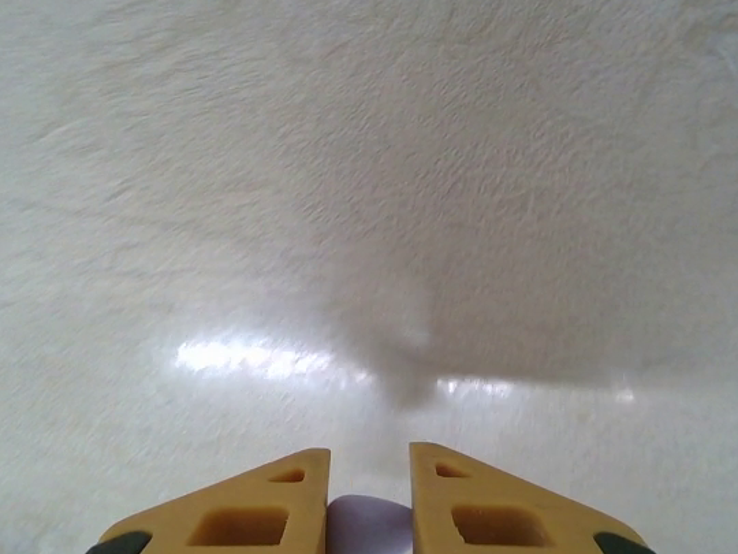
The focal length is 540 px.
[INFO] camera-to-spot at 726,4 distance: 0.073 metres.
[INFO] camera-to-spot at 515,398 distance: 0.104 metres.
[INFO] camera-to-spot at 381,402 distance: 0.111 metres.
[INFO] camera-to-spot at 510,104 distance: 0.084 metres.
